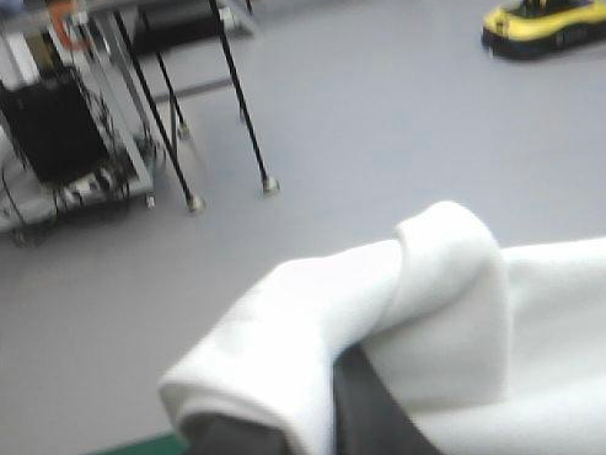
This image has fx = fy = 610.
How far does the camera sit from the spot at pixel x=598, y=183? 250 centimeters
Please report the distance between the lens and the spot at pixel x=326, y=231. 263 centimeters
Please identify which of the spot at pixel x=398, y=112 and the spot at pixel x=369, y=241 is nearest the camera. The spot at pixel x=369, y=241
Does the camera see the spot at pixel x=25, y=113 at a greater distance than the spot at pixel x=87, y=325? Yes
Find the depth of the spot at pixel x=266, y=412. 9 centimeters
